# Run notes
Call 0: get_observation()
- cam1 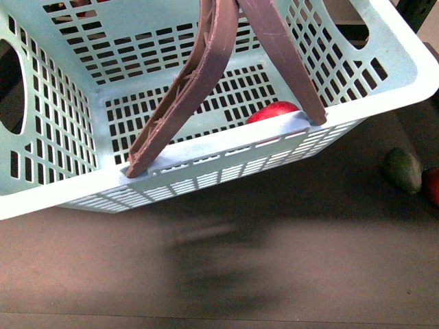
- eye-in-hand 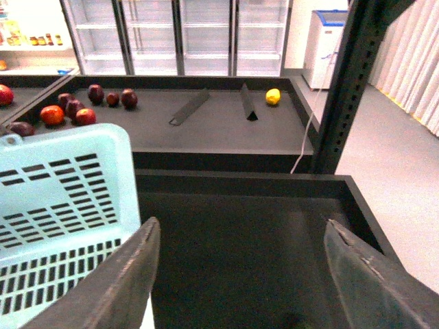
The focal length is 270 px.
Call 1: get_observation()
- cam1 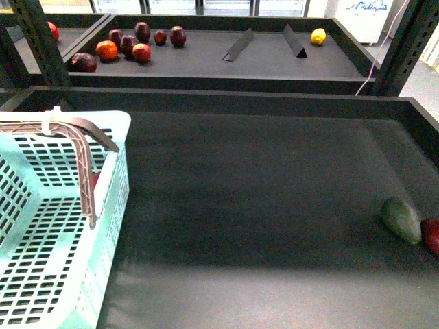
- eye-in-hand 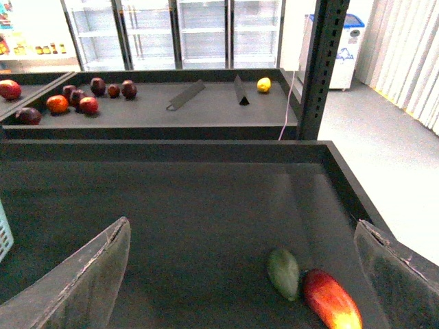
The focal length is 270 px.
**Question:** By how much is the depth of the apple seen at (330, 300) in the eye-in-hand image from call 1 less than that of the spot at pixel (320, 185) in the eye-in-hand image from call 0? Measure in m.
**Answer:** 0.34 m

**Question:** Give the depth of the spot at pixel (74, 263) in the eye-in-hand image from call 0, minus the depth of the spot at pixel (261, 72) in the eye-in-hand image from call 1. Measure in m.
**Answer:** -1.10 m

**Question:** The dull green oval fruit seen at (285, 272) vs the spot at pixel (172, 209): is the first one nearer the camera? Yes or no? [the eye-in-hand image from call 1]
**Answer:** yes

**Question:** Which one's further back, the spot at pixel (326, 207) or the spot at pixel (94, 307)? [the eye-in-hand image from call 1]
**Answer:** the spot at pixel (326, 207)

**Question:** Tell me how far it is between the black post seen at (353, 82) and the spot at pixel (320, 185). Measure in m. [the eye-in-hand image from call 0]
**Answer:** about 0.29 m

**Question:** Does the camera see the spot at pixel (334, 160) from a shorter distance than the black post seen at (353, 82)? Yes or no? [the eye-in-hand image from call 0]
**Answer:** no

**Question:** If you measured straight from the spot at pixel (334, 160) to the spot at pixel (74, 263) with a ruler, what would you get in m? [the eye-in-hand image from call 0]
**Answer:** about 0.66 m

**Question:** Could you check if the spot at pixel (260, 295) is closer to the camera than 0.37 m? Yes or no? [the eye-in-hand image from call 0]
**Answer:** no

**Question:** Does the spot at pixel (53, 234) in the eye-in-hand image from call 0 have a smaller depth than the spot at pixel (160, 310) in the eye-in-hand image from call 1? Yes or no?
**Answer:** yes

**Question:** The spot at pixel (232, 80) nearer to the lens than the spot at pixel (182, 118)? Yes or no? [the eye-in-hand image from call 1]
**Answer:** no

